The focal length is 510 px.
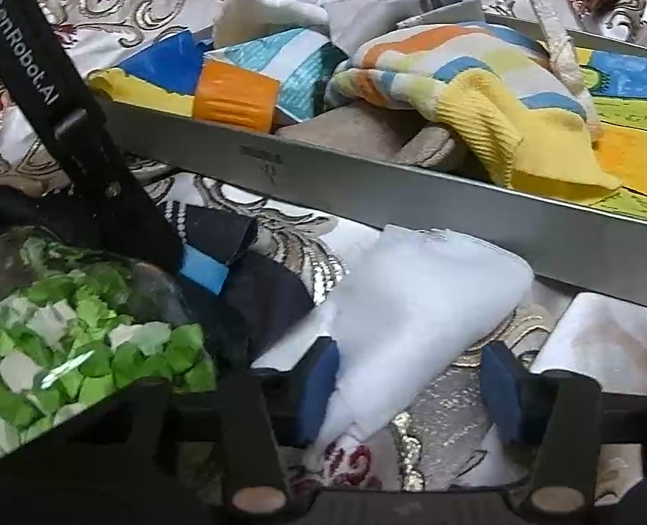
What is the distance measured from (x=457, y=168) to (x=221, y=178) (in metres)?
0.12

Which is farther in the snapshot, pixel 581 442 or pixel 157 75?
pixel 157 75

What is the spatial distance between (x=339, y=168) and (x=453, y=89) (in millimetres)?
54

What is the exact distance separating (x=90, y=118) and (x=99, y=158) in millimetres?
12

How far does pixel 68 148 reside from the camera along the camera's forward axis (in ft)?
0.42

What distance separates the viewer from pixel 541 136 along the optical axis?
7.25 inches

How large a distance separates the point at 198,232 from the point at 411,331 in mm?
94

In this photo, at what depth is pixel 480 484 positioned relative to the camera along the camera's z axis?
12.2cm

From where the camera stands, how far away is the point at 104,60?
1.326 feet

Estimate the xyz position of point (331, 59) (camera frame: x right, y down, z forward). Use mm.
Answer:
(2, -117, 279)

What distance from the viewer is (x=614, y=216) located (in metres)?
0.15

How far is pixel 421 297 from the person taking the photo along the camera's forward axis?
0.15 meters

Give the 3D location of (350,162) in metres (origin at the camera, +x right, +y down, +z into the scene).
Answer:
(0.010, -0.038, 0.195)

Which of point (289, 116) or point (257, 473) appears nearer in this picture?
point (257, 473)

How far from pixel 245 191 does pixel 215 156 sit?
23 mm

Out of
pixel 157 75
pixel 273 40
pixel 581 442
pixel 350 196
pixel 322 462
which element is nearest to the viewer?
pixel 581 442

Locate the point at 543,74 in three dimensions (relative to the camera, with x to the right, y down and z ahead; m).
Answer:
(0.095, -0.084, 0.199)

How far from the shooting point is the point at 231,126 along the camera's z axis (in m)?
0.22

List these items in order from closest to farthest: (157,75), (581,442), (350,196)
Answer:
(581,442) → (350,196) → (157,75)

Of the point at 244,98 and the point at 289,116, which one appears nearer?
the point at 244,98

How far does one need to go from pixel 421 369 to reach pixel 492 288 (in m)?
0.04

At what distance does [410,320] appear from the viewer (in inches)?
5.75

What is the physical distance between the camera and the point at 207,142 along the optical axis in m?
0.24
